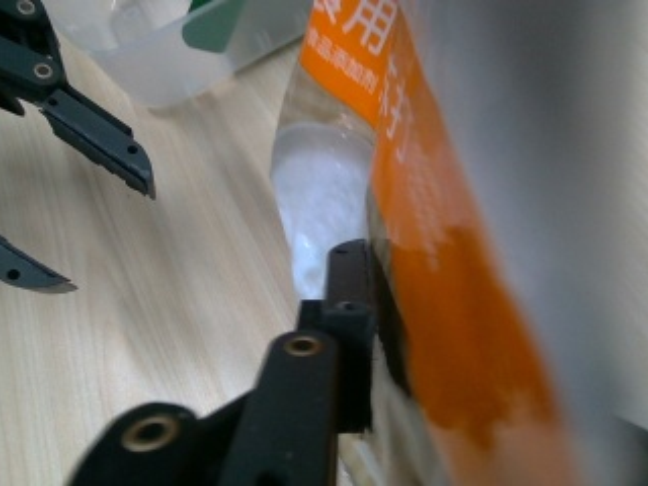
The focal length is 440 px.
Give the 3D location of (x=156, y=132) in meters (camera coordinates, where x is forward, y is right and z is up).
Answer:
(0.263, -0.098, 0.065)

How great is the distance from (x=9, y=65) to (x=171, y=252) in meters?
0.103

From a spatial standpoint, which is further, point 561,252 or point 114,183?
point 114,183

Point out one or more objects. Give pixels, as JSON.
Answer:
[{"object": "orange film", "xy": [440, 264]}]

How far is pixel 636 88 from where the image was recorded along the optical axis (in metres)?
0.209

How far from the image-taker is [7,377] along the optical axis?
8.31 inches

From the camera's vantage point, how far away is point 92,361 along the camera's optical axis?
0.674 feet

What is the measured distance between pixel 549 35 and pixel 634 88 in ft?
0.177

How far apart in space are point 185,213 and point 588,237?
0.627 feet

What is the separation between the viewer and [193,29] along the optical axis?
0.224 meters

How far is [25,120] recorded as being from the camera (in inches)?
11.53

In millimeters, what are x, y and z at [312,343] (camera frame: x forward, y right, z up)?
(68, -2, -16)

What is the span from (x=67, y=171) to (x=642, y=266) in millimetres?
299

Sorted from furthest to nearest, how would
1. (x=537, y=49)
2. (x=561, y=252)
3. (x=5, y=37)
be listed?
(x=537, y=49)
(x=561, y=252)
(x=5, y=37)

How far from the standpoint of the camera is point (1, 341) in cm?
22.1

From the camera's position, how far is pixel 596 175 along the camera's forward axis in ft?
0.634

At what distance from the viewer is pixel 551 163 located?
0.201 m

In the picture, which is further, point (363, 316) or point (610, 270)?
point (610, 270)
